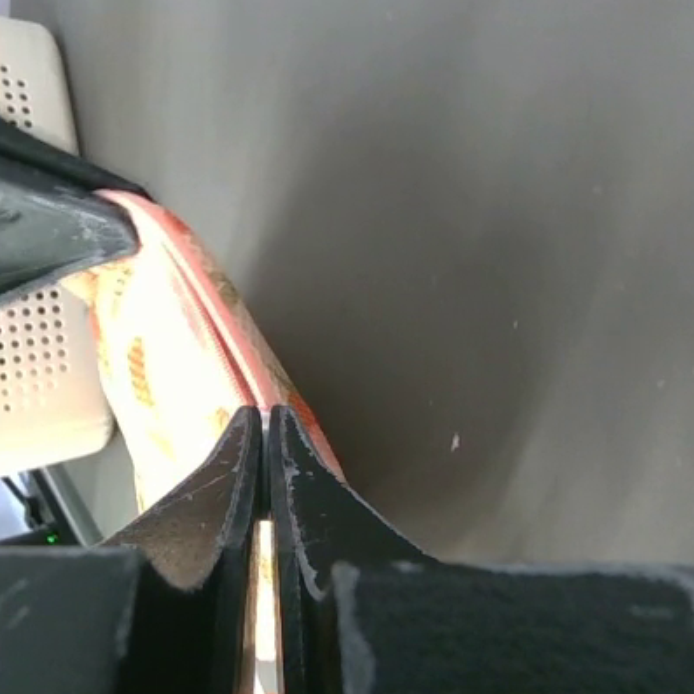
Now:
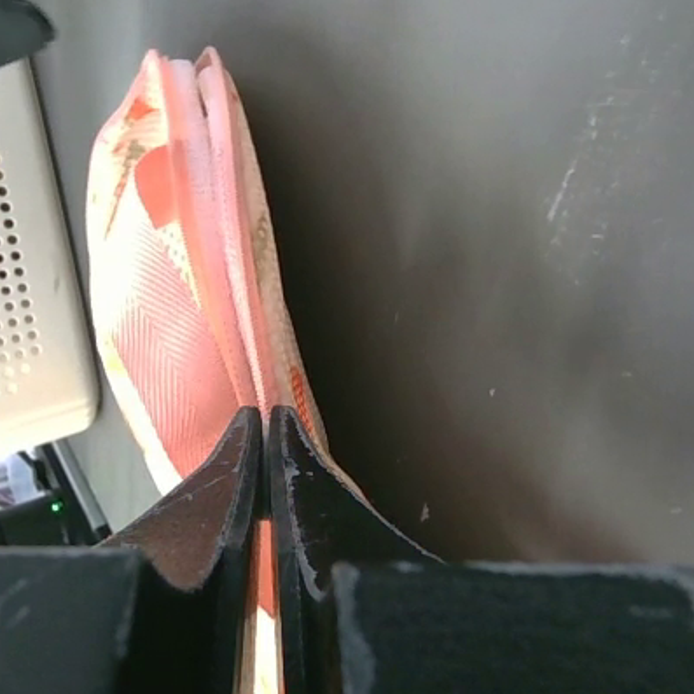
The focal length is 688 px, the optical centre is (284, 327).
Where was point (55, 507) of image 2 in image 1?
[50, 539]
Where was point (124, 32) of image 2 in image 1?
[180, 81]
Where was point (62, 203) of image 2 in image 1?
hidden
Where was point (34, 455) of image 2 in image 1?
[28, 492]
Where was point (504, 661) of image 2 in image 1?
on the gripper
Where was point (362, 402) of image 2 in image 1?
[397, 358]
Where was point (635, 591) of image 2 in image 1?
on the gripper
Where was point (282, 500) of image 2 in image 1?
on the gripper
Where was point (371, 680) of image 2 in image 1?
on the gripper
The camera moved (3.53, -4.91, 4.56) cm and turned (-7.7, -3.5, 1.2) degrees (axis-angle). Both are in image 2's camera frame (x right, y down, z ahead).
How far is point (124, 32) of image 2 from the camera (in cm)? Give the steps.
Match in image 1: (180, 81)
Lens distortion: small
With the camera's turn undone = (180, 81) rotated by (7.7, 3.5, -1.2) degrees = (211, -25)
Shift in x = 211 − 124 = 87 px
Pixels from centre = 211 − 284 = -73 px
Depth = (focal length × move right − pixels from centre × move ahead) / shift = (688 × 3.53 − (-73) × 4.56) / 87 = (2428.64 − (-332.88)) / 87 = 2761.52 / 87 = 31.7 cm
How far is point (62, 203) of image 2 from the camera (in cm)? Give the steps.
Match in image 1: hidden, so can't triangulate
Depth by eye ≈ 45.9 cm
